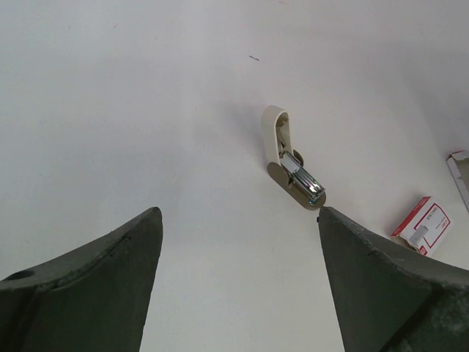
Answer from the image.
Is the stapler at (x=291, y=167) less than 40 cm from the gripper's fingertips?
Yes.
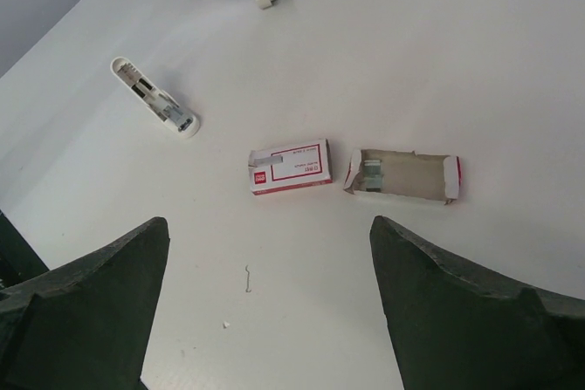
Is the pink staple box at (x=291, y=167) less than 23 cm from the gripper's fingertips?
Yes.
